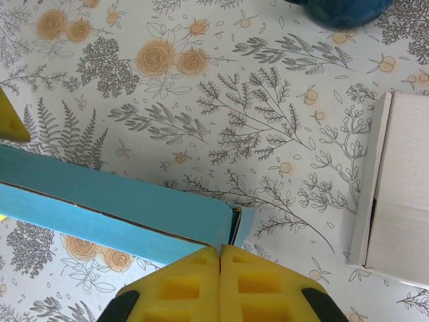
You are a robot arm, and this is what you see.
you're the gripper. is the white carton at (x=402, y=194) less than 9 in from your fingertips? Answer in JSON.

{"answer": true}

